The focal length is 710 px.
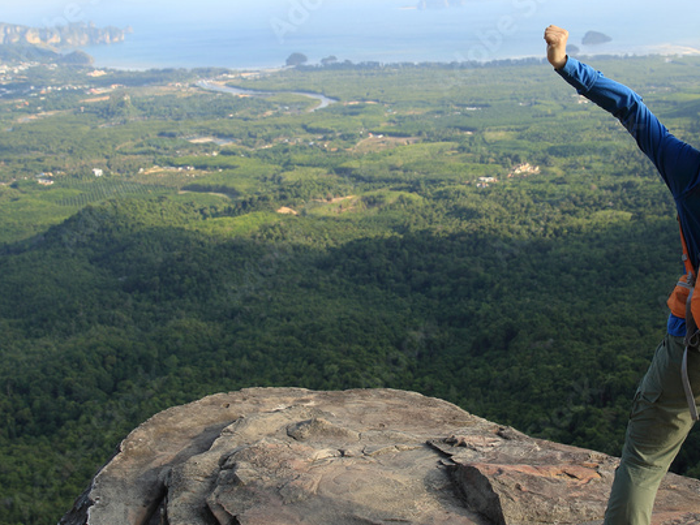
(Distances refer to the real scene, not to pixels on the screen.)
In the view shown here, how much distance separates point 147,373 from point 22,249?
31.0 meters

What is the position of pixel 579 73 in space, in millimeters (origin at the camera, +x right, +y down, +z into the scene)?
(1214, -1000, 3597)

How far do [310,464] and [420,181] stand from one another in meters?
64.5

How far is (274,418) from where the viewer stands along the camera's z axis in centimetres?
844

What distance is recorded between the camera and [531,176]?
67.6m

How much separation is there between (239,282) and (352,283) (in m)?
6.50

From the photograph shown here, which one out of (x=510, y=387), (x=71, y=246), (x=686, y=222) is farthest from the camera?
(x=71, y=246)

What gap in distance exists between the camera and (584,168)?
6804 cm

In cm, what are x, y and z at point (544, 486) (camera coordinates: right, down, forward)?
(160, 183, 576)

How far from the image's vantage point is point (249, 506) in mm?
6050

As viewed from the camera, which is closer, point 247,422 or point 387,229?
point 247,422

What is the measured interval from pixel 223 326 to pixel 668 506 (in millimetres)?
30569

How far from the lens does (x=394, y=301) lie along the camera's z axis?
37592mm

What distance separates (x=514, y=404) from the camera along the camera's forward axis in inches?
809

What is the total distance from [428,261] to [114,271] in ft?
66.5

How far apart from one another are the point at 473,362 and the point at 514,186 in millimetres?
40297

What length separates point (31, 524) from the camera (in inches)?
827

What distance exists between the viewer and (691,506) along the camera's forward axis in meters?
5.37

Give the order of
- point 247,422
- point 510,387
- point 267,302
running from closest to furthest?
point 247,422
point 510,387
point 267,302

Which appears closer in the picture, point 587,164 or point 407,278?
point 407,278

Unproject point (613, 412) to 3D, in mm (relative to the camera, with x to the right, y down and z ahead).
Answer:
(6982, 3962, 18315)

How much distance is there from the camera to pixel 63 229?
53767mm

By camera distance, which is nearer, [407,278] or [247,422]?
[247,422]
